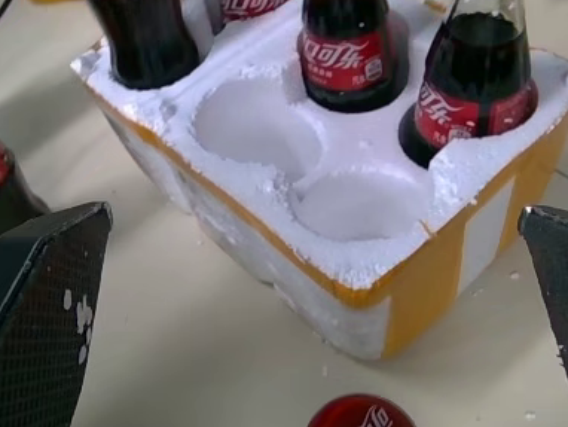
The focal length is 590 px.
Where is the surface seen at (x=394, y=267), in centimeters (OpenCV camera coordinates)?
(4.5, 2.1, 24.5)

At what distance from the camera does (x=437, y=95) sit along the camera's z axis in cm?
28.1

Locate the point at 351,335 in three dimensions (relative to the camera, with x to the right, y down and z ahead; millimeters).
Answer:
(32, 59, 291)

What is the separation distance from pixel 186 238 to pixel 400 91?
6.51 inches

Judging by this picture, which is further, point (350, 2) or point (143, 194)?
point (143, 194)

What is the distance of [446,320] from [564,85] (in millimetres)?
135

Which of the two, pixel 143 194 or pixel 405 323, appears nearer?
pixel 405 323

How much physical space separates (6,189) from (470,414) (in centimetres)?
28.7

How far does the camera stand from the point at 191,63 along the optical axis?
348mm

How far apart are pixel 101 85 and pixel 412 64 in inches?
7.38

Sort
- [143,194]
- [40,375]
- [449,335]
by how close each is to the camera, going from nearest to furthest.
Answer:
[40,375]
[449,335]
[143,194]

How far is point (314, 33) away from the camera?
1.040ft

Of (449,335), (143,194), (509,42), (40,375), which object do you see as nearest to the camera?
(40,375)

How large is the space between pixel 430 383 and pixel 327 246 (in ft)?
0.353

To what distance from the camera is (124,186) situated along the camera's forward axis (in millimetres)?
425

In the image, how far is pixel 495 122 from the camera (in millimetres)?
279

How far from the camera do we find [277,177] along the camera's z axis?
28.7 cm

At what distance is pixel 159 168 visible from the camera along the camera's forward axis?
1.189 feet

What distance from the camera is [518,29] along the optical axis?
25.9 centimetres

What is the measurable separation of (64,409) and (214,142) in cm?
25.8

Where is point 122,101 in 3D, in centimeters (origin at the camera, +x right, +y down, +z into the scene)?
(-9.6, -6.6, 33.9)

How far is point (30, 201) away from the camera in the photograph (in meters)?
0.372
